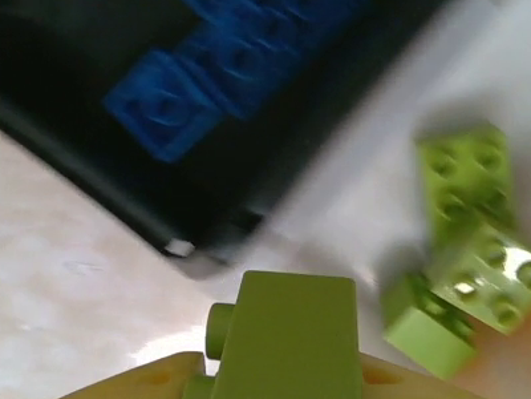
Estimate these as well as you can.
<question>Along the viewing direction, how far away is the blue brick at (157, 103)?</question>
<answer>Around 20.4 cm.</answer>
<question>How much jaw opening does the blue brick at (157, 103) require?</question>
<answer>Around 3.7 cm.</answer>
